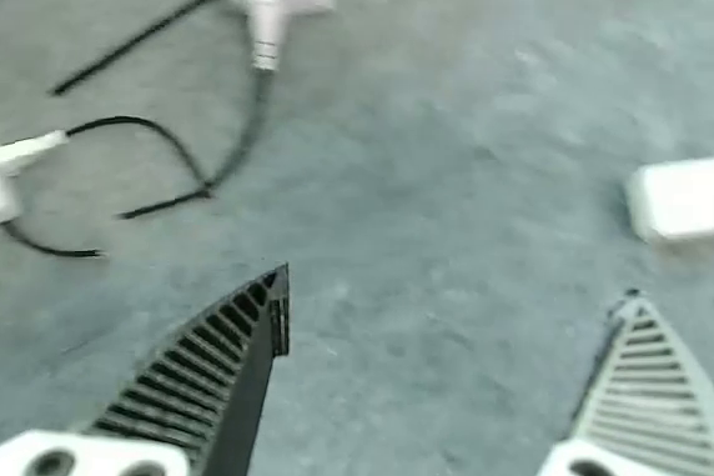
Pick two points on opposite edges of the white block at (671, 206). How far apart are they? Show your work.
Physical span ≈ 3.4 cm
Edges: (668, 161), (675, 241)
Apparent span = √((675 - 668)² + (241 - 161)²) = 80 px
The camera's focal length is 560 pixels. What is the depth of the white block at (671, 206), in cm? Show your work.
Depth = focal length × physical span / apparent span = 560 × 3.4 / 80 = 23.8 cm
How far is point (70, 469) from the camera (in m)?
0.07
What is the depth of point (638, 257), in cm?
25.1
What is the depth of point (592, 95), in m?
0.27
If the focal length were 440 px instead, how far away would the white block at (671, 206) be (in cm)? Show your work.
Depth = focal length × physical span / apparent span = 440 × 3.4 / 80 = 18.7 cm
